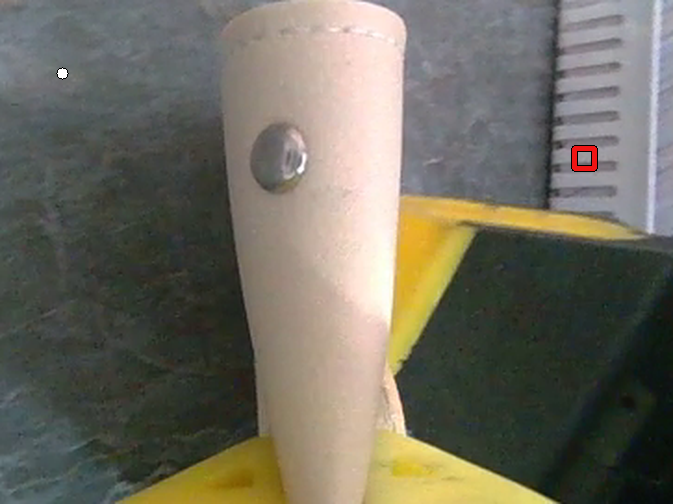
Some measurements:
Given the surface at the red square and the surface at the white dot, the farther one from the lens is the surface at the red square.
